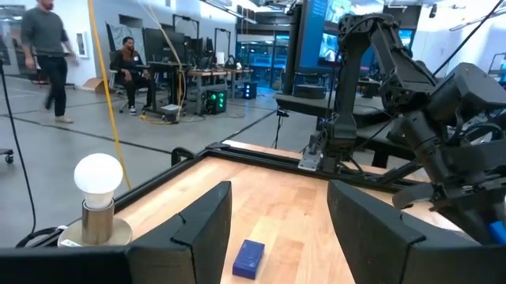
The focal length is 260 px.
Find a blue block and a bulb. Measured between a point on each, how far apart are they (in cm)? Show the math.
Blue block: pixel (247, 263), depth ≈ 37.1 cm
Bulb: pixel (99, 170), depth ≈ 34.2 cm
Difference across the image ≈ 24.2 cm
Depth difference = 37.1 - 34.2 = 2.9 cm
Distance = sqrt(difference across the image^2 + depth difference^2) = sqrt(24.2^2 + 2.9^2) = 24.4 cm
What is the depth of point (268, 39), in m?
5.600
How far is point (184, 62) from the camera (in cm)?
481.3
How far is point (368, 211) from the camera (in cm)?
7.4
